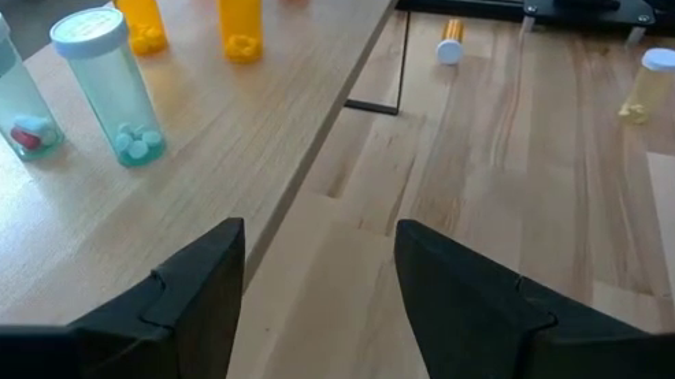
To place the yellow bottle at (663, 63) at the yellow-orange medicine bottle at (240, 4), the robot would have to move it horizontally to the left in the image.
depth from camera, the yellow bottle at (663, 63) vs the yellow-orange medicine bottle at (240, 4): farther
